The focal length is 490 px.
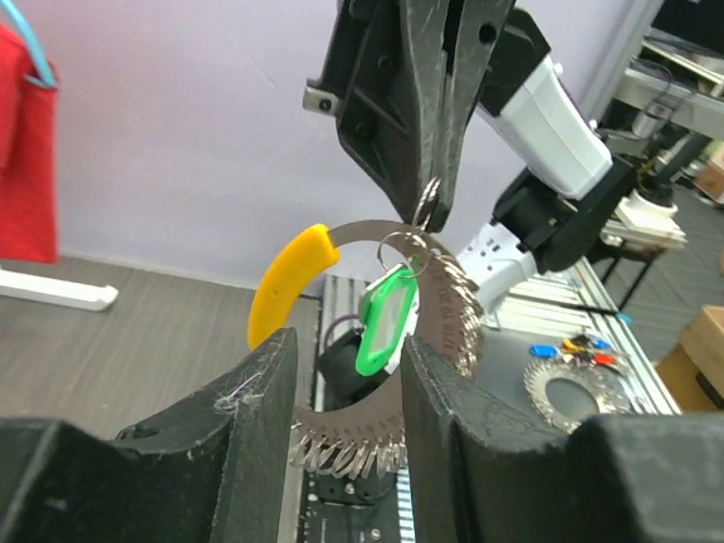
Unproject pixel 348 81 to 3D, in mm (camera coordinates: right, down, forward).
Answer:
(-6, -87, 227)

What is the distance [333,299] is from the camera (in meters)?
0.811

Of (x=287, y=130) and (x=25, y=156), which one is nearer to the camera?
(x=25, y=156)

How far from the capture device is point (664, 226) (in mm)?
1257

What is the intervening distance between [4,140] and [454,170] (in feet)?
1.516

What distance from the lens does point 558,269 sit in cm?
52.0

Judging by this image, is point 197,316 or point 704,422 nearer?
point 704,422

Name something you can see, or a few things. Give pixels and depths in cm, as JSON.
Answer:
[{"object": "green tag", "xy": [385, 319], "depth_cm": 17.2}]

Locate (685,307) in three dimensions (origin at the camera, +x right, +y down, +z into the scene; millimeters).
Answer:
(1762, 195, 2679)

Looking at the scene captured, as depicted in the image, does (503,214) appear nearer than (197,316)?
Yes

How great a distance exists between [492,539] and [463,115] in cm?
15.3

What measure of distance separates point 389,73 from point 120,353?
0.563 metres

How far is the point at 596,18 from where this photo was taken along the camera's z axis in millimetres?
619

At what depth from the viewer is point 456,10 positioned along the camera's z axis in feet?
0.616

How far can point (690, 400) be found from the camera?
1029 mm

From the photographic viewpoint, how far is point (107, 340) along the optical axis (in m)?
0.643

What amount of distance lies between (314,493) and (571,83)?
613 millimetres

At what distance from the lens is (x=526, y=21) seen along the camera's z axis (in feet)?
1.002
